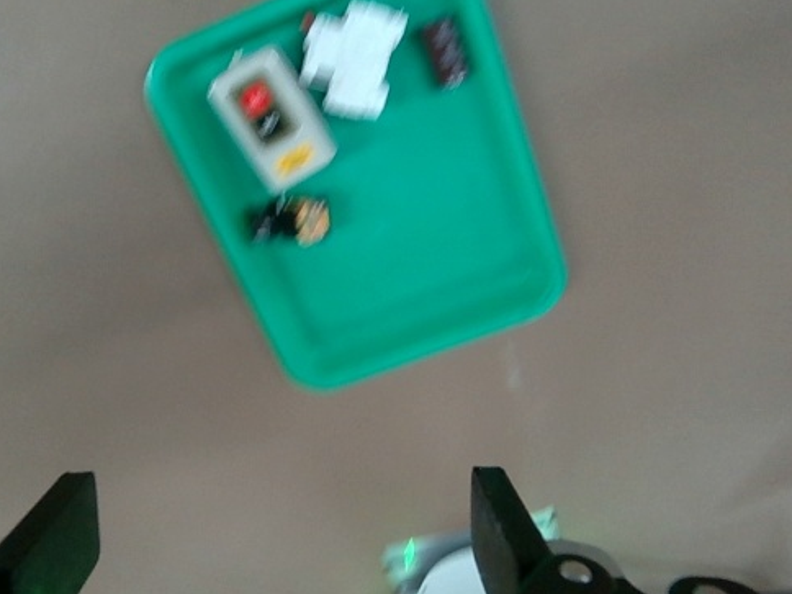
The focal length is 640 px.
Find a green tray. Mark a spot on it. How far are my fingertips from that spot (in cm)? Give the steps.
Where the fingertips would meet: pixel (287, 480), depth ≈ 16.4 cm
Green tray: pixel (454, 252), depth ≈ 56.7 cm
Forward = object depth − fingertip depth = 56.7 − 16.4 = 40.3 cm
Right of the fingertips ≈ 12.3 cm
Down from the fingertips ≈ -5.2 cm
Total distance = √(forward² + right² + down²) = √(40.3² + 12.3² + (-5.2)²) = 42.5 cm
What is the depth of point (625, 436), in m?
0.65
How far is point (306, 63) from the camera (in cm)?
46.7
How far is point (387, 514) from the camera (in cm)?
68.4
